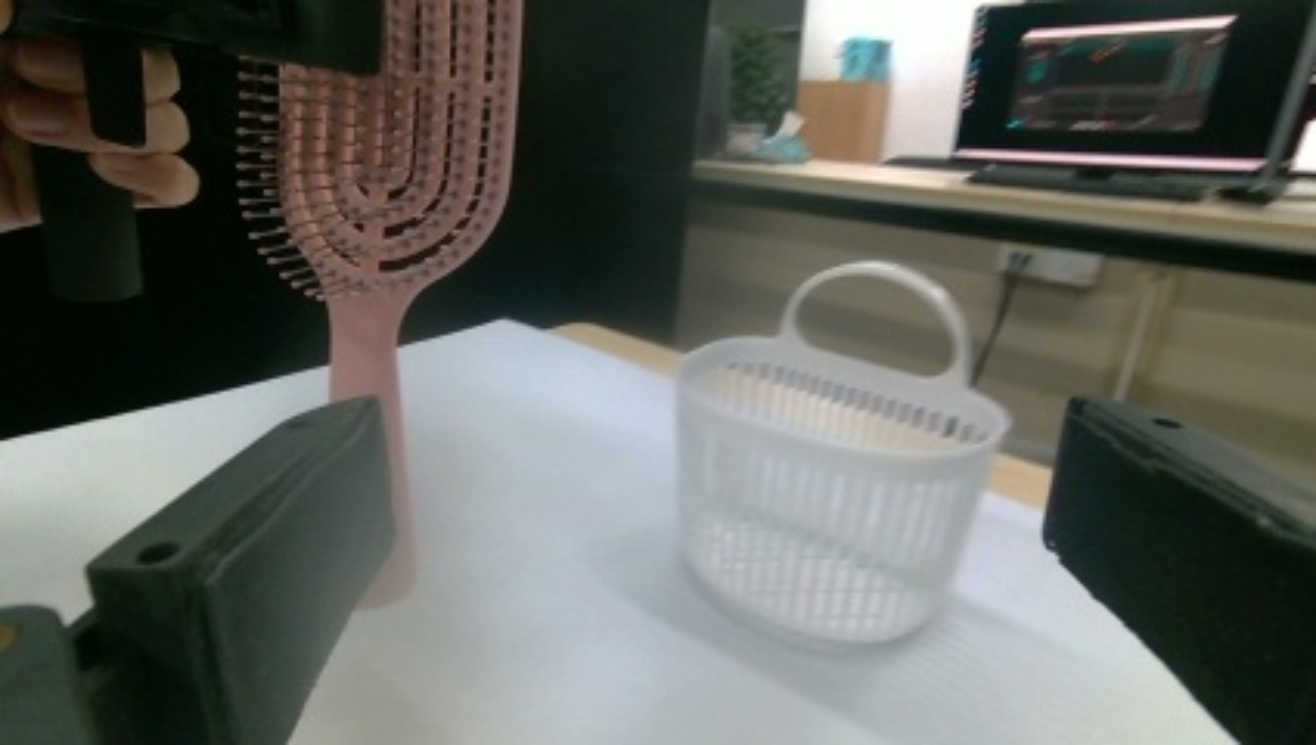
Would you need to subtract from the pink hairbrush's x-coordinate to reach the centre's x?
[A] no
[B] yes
A
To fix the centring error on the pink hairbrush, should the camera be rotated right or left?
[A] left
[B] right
A
